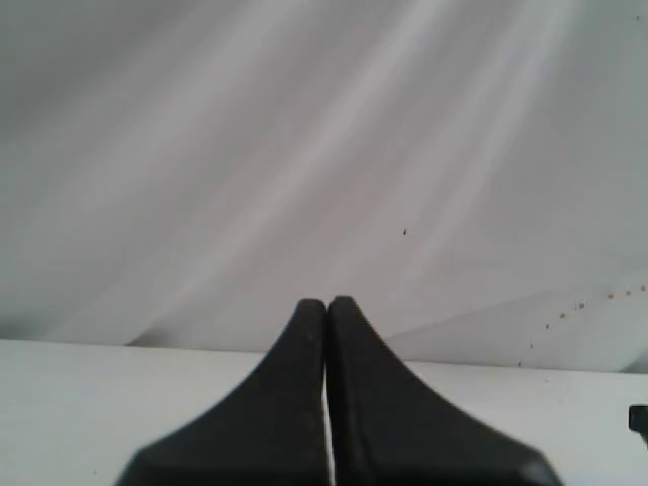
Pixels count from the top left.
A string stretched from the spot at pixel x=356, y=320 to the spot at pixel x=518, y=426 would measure 56 cm.
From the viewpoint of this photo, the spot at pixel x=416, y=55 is 53 cm away.
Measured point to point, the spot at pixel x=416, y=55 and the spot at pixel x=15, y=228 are 50 cm apart.
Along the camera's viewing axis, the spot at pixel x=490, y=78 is 54 cm out.
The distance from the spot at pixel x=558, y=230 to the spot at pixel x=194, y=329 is 47 cm.
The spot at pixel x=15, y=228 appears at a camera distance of 59 cm.
